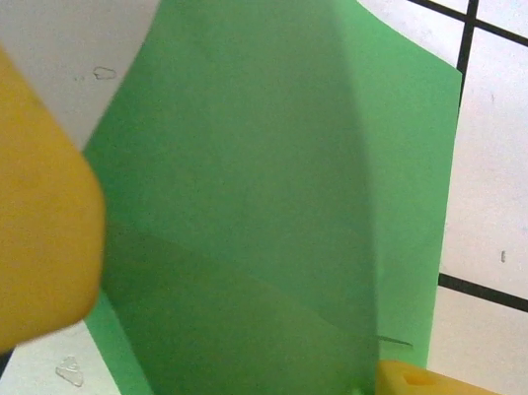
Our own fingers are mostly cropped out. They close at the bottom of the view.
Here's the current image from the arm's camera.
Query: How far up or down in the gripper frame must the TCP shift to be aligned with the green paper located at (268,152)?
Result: 4.4 cm up
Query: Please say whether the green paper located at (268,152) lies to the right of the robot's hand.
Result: no
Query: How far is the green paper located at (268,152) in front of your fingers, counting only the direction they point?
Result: approx. 4.6 cm
